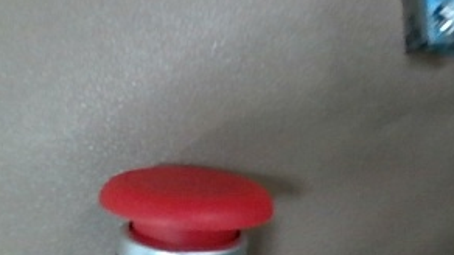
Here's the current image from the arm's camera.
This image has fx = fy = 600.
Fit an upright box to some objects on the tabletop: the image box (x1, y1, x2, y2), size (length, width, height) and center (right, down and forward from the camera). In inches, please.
1. red push button switch: [100, 165, 274, 252]; [1.5, 0.7, 1.0]; [-0.3, 0.7, 5.7] in

